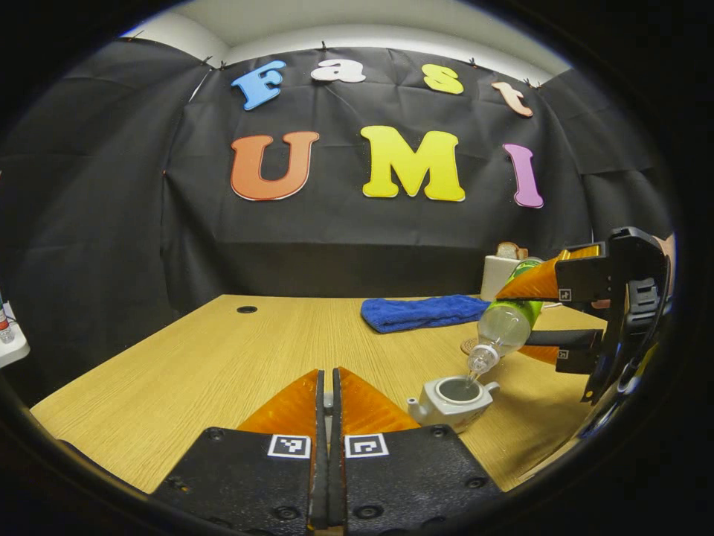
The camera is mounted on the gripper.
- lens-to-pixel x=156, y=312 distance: 57.8 cm.
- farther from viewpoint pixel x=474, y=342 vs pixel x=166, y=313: Pixel x=166, y=313.
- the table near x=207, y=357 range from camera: 28.7 cm.
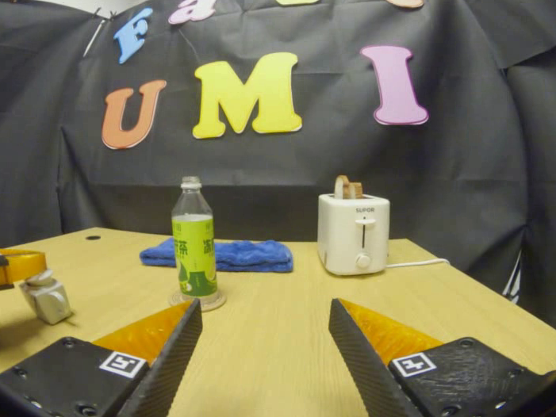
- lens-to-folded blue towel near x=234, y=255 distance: 54.4 cm.
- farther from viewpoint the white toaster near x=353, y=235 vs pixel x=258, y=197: Pixel x=258, y=197.
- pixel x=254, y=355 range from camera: 24.3 cm.
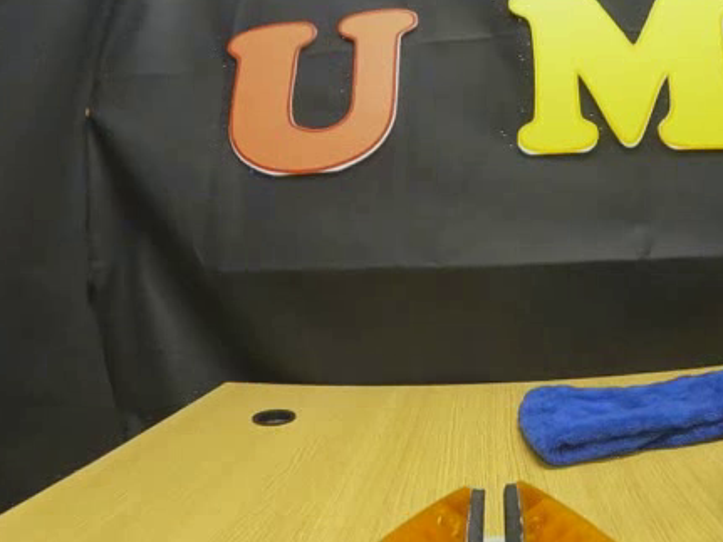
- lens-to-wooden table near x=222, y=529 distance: 35.5 cm.
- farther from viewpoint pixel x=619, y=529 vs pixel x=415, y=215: Pixel x=415, y=215.
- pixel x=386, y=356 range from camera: 73.2 cm.
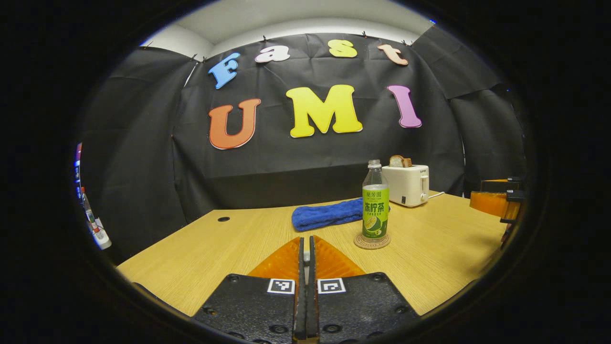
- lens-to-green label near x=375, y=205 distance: 27.2 cm.
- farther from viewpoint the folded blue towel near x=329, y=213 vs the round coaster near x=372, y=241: The folded blue towel.
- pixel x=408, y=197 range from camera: 43.7 cm.
